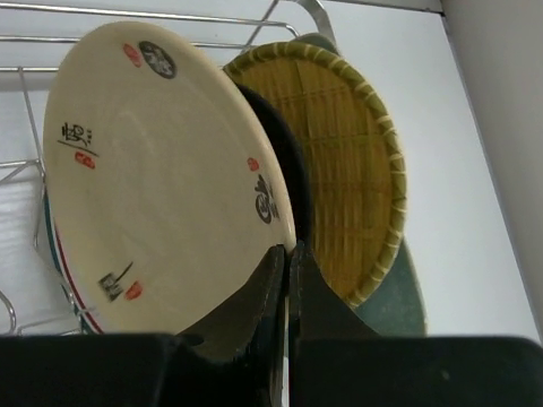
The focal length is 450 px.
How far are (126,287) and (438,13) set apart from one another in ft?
2.01

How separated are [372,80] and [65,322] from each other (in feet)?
1.29

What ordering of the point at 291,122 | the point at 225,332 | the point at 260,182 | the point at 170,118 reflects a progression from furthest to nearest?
the point at 291,122
the point at 170,118
the point at 260,182
the point at 225,332

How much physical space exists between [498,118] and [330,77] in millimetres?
463

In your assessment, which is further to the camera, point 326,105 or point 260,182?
point 326,105

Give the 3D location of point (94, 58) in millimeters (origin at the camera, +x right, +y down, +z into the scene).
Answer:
(-71, -59, 185)

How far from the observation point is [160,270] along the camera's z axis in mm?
212

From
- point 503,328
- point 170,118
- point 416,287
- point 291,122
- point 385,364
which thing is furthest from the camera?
point 503,328

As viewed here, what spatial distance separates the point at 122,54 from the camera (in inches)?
6.97

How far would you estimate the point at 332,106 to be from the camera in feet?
0.86

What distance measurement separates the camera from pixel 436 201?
0.52 metres

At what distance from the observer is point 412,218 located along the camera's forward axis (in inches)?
19.36

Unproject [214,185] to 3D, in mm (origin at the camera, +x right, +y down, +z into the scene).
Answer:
(-22, -7, 177)

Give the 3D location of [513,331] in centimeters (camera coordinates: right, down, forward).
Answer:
(30.8, 16.4, 54.7)

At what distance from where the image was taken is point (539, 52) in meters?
0.55

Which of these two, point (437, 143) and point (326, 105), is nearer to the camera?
point (326, 105)

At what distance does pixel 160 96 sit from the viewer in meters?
0.18

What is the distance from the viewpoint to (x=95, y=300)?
22.5 cm

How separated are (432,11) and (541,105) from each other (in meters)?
0.20

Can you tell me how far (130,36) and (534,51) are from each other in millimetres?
574

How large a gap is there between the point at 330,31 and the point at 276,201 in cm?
22.1

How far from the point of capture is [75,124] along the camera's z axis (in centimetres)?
20.9

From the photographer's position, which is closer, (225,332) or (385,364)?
(385,364)
